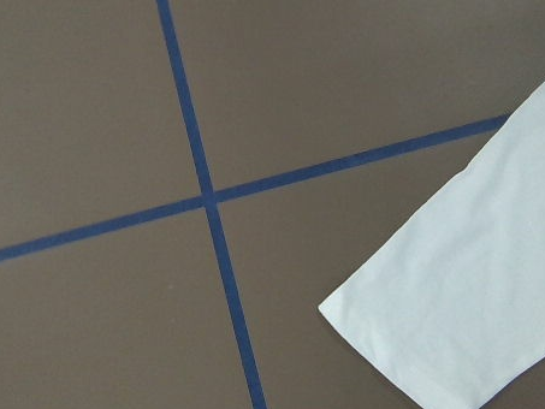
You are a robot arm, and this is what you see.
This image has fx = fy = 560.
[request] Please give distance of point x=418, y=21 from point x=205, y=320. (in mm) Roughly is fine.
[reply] 302 millimetres
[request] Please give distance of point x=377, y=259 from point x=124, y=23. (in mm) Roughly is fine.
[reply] 291 millimetres
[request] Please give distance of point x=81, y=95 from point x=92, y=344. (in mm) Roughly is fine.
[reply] 207 millimetres
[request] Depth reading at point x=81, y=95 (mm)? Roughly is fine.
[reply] 469 millimetres
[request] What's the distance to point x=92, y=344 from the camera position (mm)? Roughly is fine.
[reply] 424 millimetres
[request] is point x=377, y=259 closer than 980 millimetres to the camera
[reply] yes
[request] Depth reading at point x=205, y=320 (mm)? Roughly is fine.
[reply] 427 millimetres
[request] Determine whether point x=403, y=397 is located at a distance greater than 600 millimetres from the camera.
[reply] no
